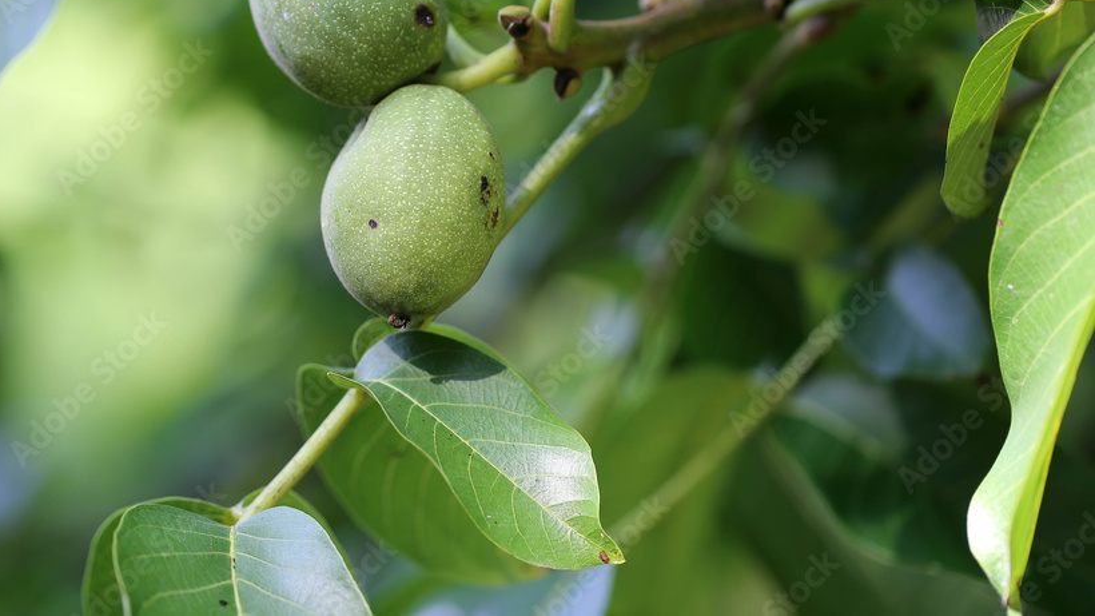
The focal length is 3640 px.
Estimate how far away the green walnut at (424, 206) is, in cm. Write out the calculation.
Edge pixels: (412, 83), (413, 324)
Real size ≈ 4.1 cm
Apparent size = √((413 − 412)² + (324 − 83)²) = 241 px
Distance = focal length × real size ÷ apparent size = 3640 × 4.1 ÷ 241 = 61.9 cm
